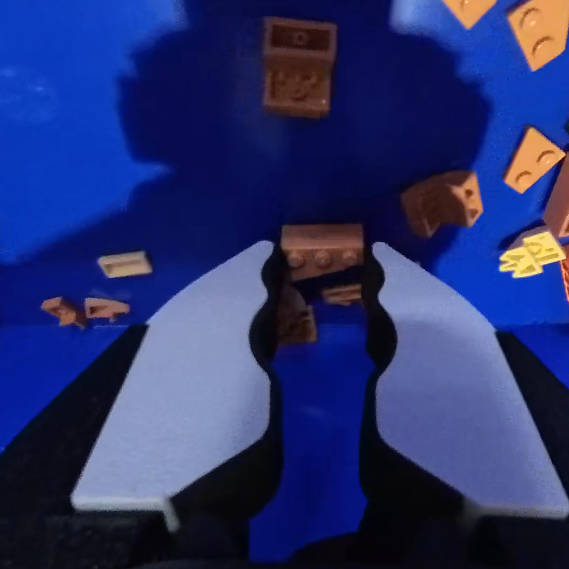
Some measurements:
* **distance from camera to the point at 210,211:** 14.7cm
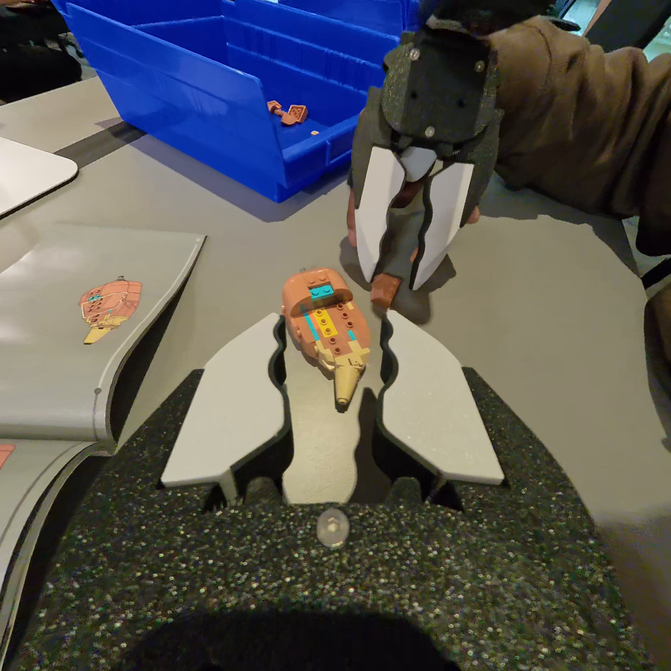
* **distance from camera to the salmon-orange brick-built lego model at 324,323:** 19.0cm
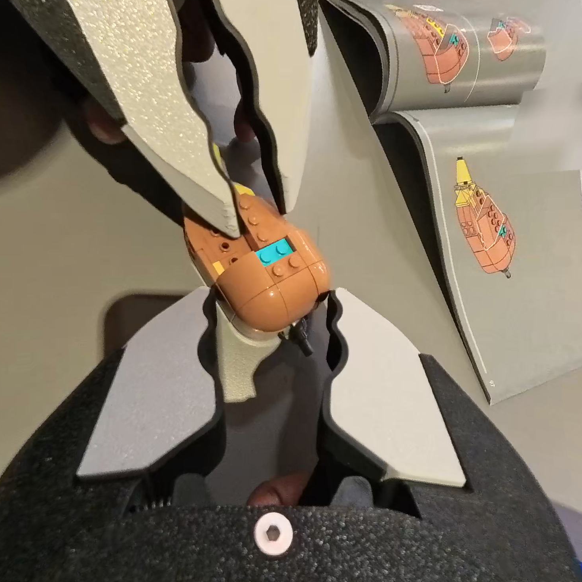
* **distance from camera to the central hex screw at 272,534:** 5.0cm
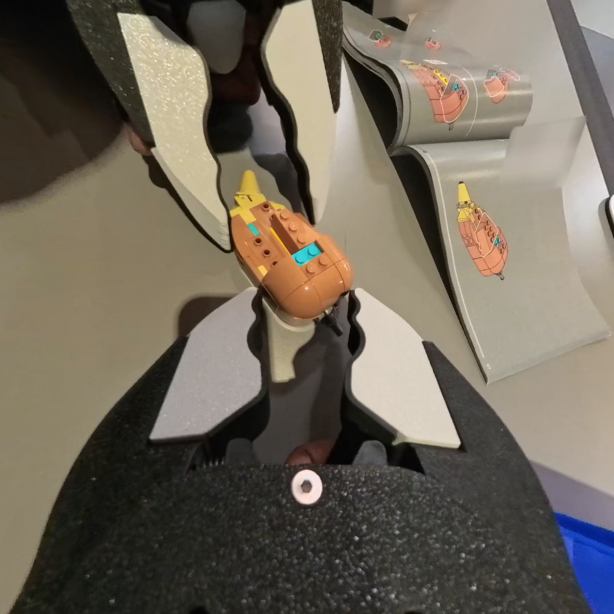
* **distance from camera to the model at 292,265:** 12.6cm
